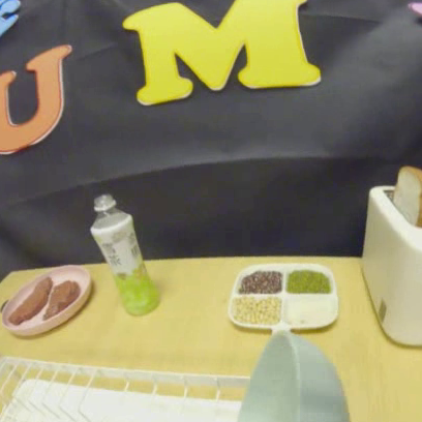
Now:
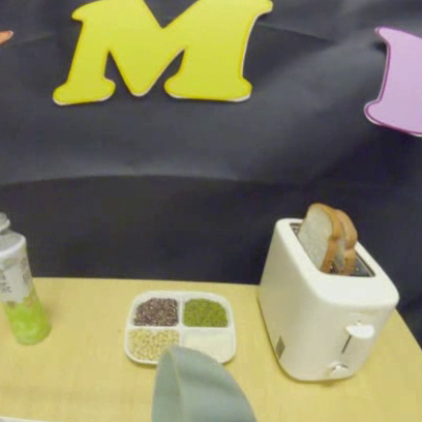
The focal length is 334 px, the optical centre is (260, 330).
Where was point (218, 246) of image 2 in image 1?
[320, 222]
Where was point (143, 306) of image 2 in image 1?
[248, 278]
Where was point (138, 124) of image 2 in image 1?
[223, 115]
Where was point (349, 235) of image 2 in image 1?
out of view
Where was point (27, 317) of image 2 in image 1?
[137, 288]
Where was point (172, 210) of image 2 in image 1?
[273, 190]
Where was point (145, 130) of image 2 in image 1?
[232, 120]
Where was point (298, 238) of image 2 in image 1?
[392, 202]
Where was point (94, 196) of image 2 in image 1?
[197, 181]
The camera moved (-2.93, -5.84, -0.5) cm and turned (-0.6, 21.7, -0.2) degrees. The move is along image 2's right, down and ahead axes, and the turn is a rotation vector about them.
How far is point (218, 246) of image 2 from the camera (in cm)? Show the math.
In image 1: (320, 222)
Lens distortion: too large to triangulate
Depth by eye ≈ 58.7 cm
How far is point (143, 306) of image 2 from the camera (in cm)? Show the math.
In image 1: (248, 278)
Lens distortion: too large to triangulate
Depth by eye ≈ 49.3 cm
